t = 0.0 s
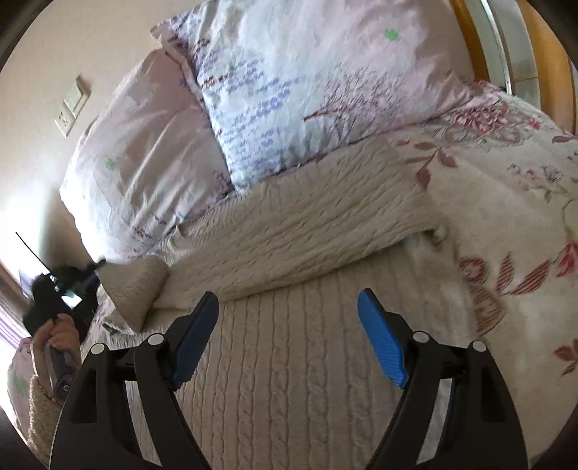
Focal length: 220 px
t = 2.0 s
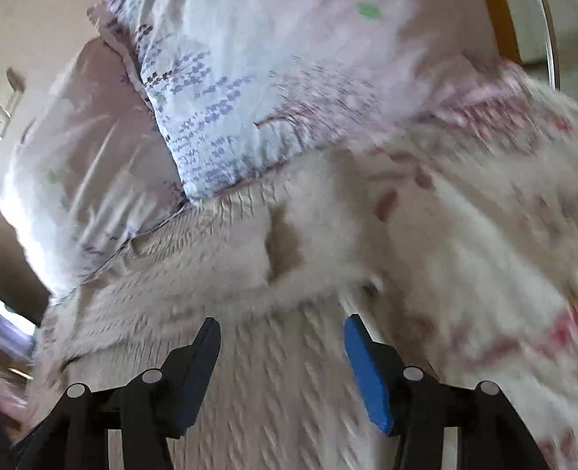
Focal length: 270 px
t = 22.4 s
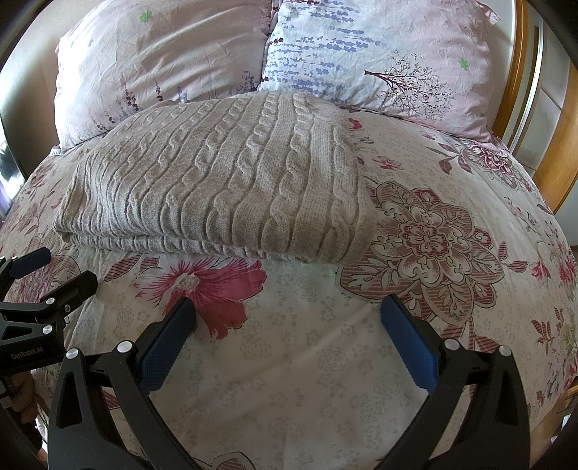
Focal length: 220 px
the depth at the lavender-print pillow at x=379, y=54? 20.5 cm
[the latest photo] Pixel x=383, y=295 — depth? 10.9 cm
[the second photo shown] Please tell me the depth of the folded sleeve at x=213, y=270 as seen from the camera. 25.2 cm
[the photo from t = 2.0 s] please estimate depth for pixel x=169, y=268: 29.8 cm
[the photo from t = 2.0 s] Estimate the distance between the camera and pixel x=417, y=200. 19.1 cm
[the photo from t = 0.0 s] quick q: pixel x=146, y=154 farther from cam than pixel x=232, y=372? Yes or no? Yes
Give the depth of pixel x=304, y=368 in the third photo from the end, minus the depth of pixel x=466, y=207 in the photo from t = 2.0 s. -4.5 cm
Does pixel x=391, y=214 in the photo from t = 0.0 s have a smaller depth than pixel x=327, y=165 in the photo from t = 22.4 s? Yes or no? No
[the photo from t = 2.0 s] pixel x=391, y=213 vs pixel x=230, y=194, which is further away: Pixel x=230, y=194
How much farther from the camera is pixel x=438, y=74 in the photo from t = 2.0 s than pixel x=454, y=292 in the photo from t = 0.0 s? 12.0 cm
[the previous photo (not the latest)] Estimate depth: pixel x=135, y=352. 23.3 cm
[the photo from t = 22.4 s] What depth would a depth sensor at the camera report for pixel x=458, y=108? 21.5 cm
